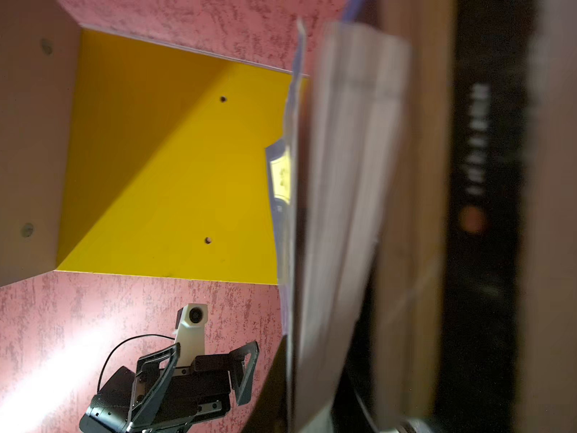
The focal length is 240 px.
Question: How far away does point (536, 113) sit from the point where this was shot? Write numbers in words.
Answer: Fifty millimetres

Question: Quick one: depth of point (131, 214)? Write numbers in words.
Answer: Two hundred thirty-four millimetres

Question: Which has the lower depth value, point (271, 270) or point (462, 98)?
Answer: Point (462, 98)

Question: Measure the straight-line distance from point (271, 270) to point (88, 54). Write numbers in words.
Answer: Two hundred forty-six millimetres

